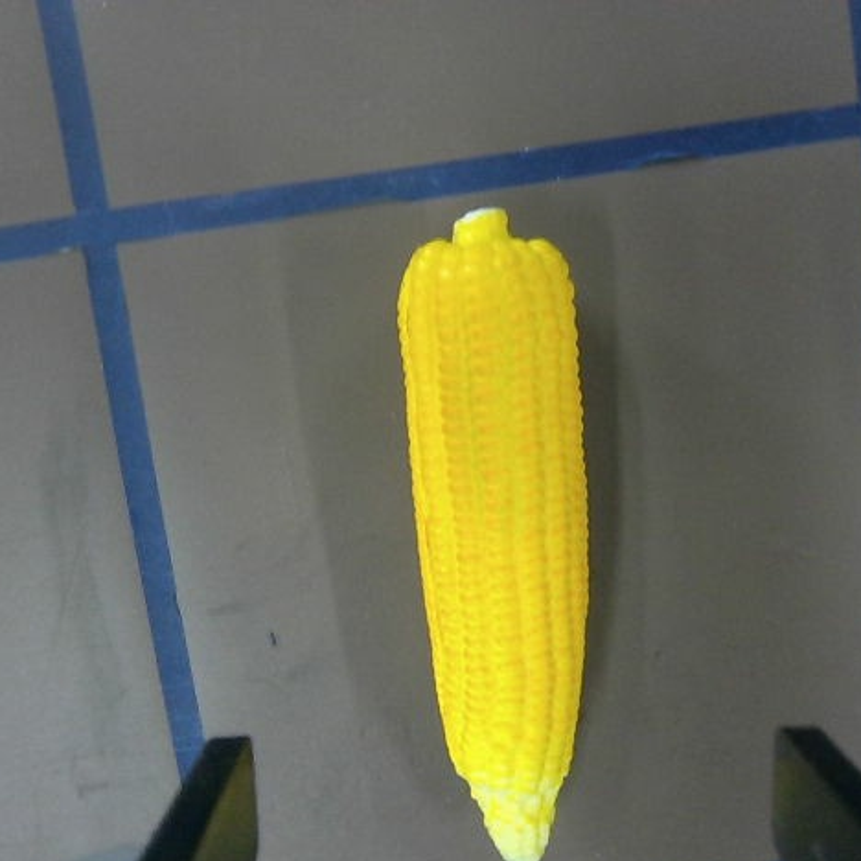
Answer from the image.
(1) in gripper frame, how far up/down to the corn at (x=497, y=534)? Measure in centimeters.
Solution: up: 2.7 centimeters
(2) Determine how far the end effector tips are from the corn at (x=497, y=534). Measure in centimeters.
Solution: approximately 7.2 centimeters
